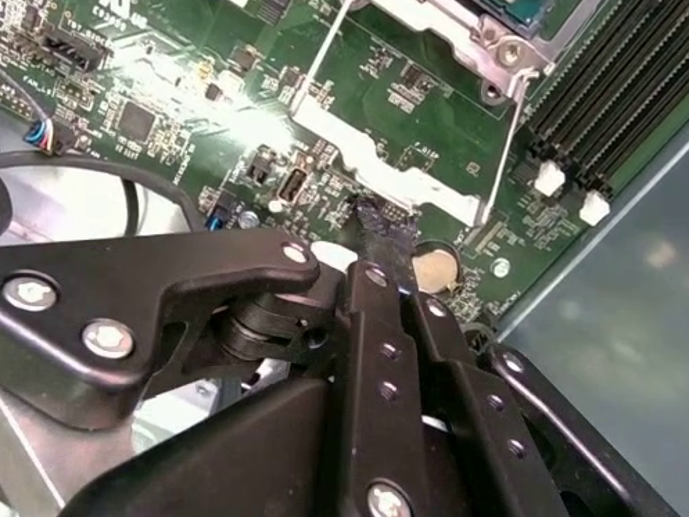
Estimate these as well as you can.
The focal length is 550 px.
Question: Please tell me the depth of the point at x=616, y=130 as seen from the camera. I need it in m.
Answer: 0.19 meters

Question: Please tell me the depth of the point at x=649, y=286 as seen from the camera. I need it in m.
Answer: 0.18 meters

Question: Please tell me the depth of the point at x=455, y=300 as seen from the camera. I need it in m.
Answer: 0.23 meters

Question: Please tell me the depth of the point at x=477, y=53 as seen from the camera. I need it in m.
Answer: 0.18 meters

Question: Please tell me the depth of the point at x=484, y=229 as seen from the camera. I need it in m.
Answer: 0.21 meters

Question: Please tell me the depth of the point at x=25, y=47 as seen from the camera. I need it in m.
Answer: 0.18 meters

